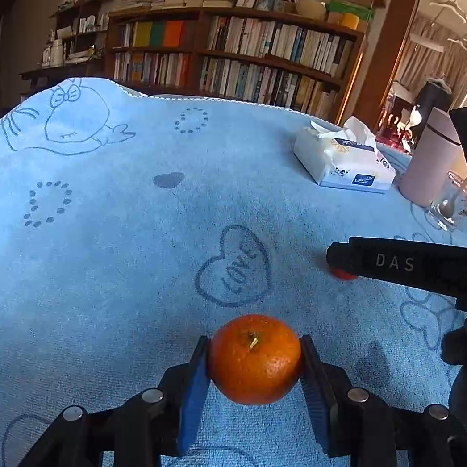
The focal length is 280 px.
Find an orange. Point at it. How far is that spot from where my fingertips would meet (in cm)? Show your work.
Where the fingertips would meet: pixel (254, 344), depth ≈ 13.1 cm
Orange: pixel (253, 354), depth ≈ 9.8 cm
Forward = object depth - fingertip depth = 9.8 - 13.1 = -3.3 cm
Right of the fingertips ≈ 0.0 cm
Down from the fingertips ≈ -0.5 cm
Distance = sqrt(forward^2 + right^2 + down^2) = sqrt((-3.3)^2 + 0.0^2 + (-0.5)^2) = 3.3 cm
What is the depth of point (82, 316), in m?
0.15
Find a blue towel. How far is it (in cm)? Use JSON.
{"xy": [65, 267], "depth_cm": 16.6}
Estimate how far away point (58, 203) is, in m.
0.20
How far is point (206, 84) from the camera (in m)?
1.25
